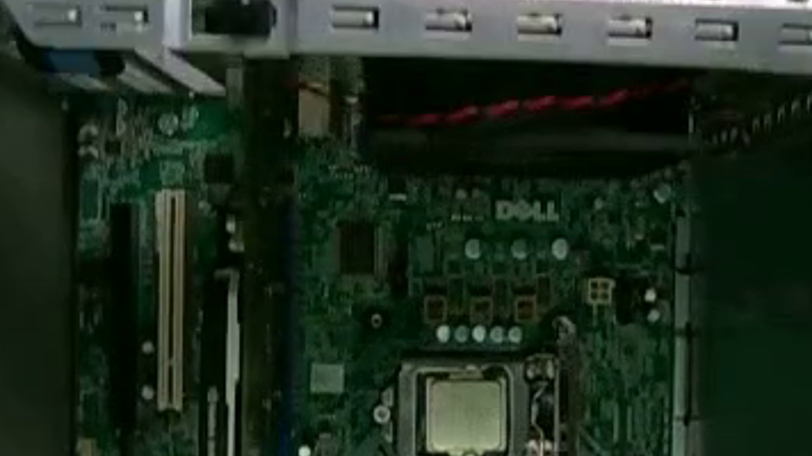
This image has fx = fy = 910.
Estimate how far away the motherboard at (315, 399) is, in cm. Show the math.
Actual size ~ 24.4 cm
Opposite edges: (77, 395), (673, 406)
Apparent size = sqrt((673 - 77)**2 + (406 - 395)**2) = 596 px
Distance from the camera = focal length * actual size / apparent size = 910 * 24.4 / 596 = 37.3 cm
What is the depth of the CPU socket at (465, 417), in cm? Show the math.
Actual size ~ 5.4 cm
Opposite edges: (397, 420), (529, 416)
Apparent size = sqrt((529 - 397)**2 + (420 - 416)**2) = 132 px
Distance from the camera = focal length * actual size / apparent size = 910 * 5.4 / 132 = 37.2 cm
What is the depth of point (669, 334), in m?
0.386
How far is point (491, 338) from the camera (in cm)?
37.0
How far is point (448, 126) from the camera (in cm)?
23.0
